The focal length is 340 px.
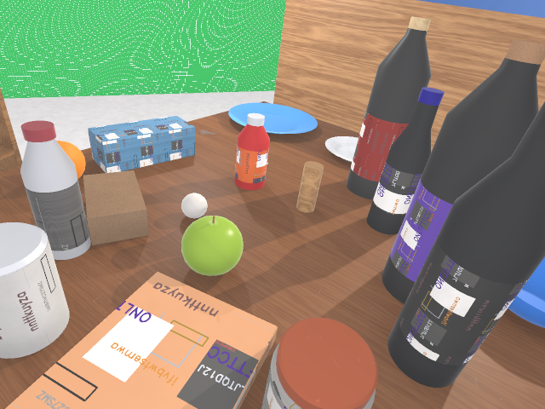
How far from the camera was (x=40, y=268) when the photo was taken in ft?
0.978

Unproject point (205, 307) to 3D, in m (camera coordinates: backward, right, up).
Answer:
(-0.372, -0.073, -0.112)

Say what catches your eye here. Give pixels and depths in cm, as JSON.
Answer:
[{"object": "ball", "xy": [194, 205], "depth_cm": 51.8}, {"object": "cylinder", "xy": [309, 186], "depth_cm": 57.0}, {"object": "box", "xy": [114, 207], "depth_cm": 46.4}, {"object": "bottle", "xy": [54, 191], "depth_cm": 38.4}]

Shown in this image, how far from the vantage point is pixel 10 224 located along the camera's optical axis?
0.316 meters

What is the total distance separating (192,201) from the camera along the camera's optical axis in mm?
519

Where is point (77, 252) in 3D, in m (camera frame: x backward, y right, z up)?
(-0.440, -0.252, -0.062)

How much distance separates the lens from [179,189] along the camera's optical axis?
2.001 feet

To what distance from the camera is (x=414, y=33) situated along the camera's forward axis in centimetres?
53.7

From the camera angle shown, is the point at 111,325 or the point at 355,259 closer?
the point at 111,325

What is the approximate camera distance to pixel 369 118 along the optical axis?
1.998 ft

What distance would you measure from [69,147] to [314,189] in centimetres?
40.6

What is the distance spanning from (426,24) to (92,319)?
2.009ft

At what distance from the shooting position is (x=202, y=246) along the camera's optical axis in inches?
15.78

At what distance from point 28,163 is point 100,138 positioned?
0.796 ft

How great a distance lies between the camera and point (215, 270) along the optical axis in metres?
0.413

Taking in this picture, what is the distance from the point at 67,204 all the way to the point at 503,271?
445 millimetres

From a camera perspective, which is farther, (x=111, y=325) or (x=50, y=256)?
(x=111, y=325)

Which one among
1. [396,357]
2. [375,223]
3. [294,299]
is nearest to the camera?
[396,357]
